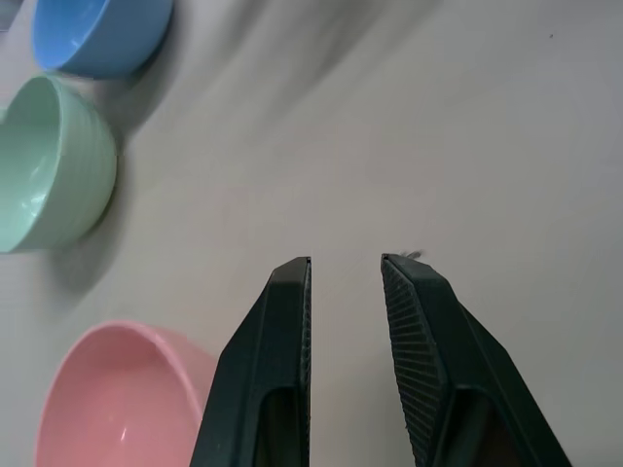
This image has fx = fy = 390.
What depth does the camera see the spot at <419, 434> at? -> 71 mm.
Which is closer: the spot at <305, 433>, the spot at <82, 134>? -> The spot at <305, 433>.
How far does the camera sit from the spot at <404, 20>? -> 177 mm.
